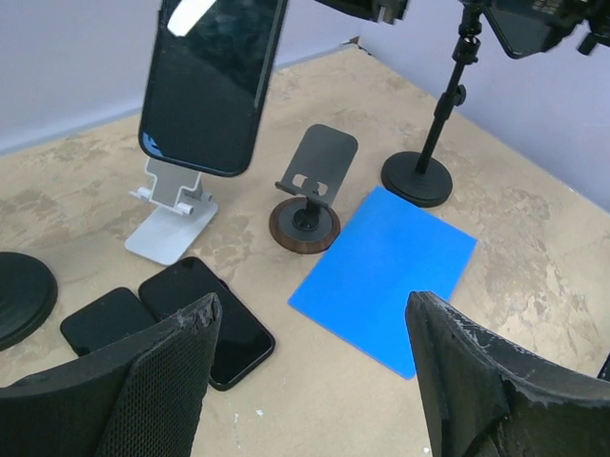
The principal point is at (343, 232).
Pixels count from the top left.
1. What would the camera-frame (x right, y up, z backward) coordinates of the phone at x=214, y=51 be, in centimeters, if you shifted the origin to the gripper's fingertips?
(-7.4, 13.9, -10.9)
